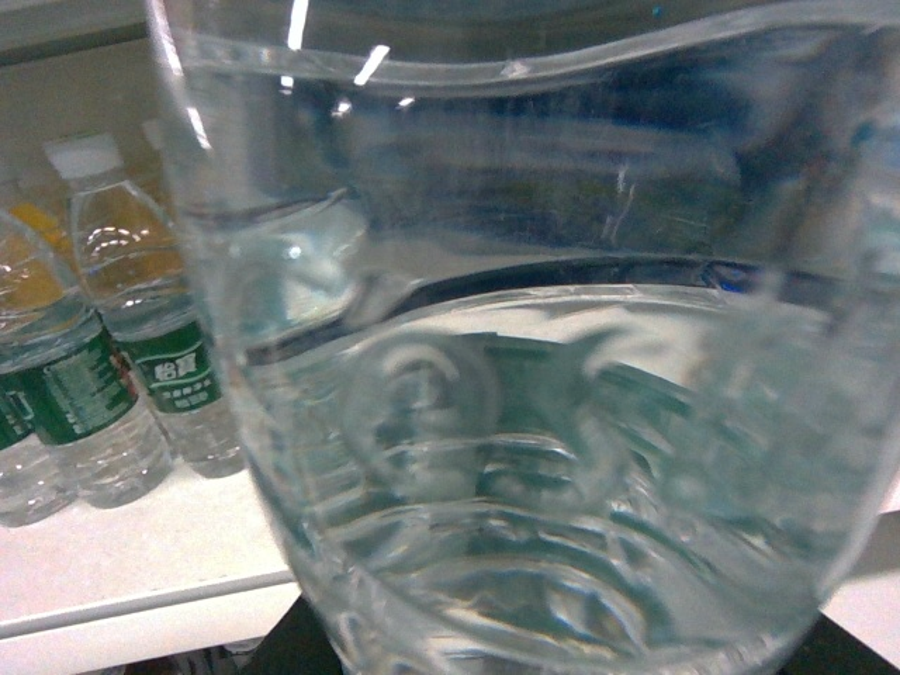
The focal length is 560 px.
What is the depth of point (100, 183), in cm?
30.1
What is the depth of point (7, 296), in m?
0.306
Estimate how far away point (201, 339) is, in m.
0.337
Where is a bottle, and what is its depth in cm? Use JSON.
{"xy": [130, 266], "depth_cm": 31.0}
